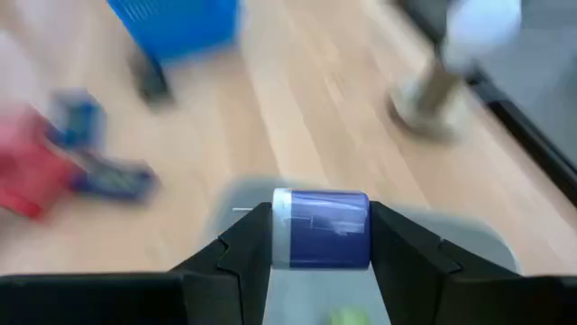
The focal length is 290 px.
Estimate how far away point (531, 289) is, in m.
0.040
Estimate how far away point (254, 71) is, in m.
0.395
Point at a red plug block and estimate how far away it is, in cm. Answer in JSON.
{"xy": [39, 171], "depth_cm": 24.8}
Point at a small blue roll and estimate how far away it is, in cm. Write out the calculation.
Pixel: (321, 221)
Opposite edges: (321, 191), (321, 267)
Size in the image = 267 - 191 = 76 px
True size ≈ 2.5 cm
Depth = focal length · true size / size in the image = 290 · 2.5 / 76 = 9.5 cm
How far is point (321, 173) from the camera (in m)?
0.310
